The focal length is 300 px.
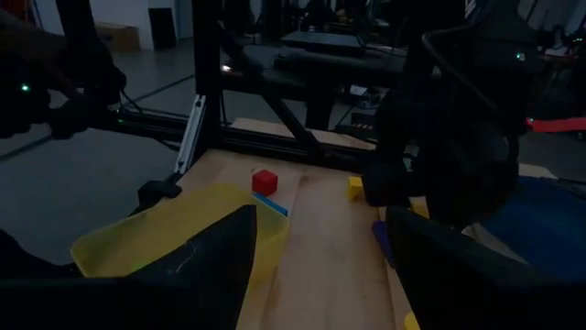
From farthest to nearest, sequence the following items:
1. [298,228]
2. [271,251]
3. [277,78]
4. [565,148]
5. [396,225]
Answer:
[565,148] > [277,78] > [298,228] > [271,251] > [396,225]

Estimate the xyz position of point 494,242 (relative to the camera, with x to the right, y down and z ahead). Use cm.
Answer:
(30.2, 11.5, 44.5)

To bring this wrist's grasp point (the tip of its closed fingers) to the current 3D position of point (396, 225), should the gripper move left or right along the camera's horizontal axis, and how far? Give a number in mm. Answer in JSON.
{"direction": "right", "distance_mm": 22}

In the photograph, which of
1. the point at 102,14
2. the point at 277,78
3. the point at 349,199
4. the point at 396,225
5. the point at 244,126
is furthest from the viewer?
the point at 102,14

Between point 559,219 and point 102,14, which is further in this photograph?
point 102,14

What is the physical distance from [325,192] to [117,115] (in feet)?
1.56

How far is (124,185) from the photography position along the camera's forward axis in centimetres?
176.9

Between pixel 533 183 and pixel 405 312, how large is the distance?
351mm

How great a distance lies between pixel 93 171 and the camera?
1.86m

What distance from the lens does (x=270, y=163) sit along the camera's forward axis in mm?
578

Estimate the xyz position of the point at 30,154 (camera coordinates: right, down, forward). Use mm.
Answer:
(-1762, -79, 1950)

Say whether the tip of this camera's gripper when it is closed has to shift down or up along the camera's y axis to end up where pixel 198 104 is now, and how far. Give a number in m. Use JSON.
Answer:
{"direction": "up", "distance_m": 0.134}

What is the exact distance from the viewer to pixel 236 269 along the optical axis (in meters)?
0.08

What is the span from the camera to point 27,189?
5.401ft

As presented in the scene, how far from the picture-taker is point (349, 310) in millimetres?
320

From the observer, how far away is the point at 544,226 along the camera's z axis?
0.39m

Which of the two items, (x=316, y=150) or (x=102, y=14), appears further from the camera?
(x=102, y=14)

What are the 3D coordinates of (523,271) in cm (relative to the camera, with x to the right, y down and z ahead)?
(4.7, 2.2, 6.1)

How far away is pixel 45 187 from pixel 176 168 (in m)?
1.68

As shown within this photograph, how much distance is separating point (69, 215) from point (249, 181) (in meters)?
1.48

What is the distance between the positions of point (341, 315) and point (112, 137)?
2.48 m

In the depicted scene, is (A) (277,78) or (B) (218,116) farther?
(A) (277,78)

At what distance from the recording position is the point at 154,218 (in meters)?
0.33

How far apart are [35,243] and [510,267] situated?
179.5 cm

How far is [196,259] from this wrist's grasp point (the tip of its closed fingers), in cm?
5.5

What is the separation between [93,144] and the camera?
2150 mm

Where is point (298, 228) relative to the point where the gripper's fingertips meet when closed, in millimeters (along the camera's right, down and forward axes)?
(-6, 71, 317)
